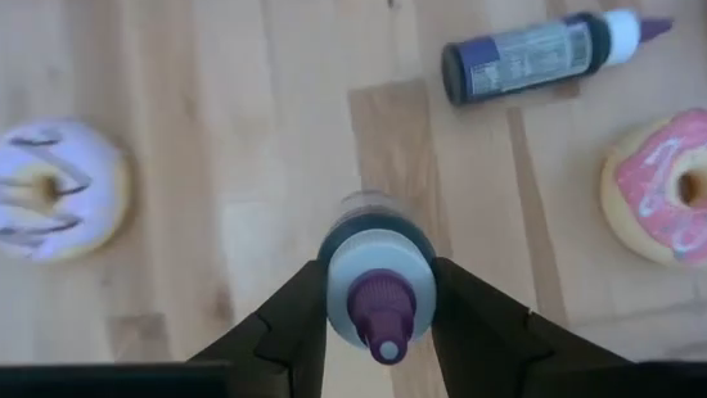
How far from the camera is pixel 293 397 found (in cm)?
6.1

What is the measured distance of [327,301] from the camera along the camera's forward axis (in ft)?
0.326

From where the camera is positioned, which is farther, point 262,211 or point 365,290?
point 262,211

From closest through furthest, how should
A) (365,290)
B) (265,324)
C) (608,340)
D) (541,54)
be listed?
1. (265,324)
2. (365,290)
3. (541,54)
4. (608,340)

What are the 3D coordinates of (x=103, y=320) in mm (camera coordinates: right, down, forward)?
(-156, 76, 253)

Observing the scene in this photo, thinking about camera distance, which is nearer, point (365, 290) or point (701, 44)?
point (365, 290)

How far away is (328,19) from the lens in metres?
0.253

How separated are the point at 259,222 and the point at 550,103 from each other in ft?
0.612

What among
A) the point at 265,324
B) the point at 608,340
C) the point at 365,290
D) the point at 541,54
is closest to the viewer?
the point at 265,324

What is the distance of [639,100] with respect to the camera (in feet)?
0.802

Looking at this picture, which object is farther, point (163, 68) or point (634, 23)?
point (163, 68)

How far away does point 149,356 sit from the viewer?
25.1 cm

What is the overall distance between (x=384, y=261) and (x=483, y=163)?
0.166 m

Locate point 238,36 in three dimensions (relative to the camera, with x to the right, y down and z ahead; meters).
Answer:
(-0.071, -0.100, 0.255)

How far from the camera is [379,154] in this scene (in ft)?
0.818

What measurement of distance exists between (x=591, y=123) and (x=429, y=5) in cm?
11.8

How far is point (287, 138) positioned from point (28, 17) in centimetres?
18.6

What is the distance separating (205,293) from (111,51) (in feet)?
0.534

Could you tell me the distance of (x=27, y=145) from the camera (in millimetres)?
227

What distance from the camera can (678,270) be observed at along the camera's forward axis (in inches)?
9.47

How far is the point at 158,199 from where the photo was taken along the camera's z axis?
254mm

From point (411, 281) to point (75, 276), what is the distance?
24.6 centimetres

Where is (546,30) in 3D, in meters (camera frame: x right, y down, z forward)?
(0.099, -0.086, 0.215)
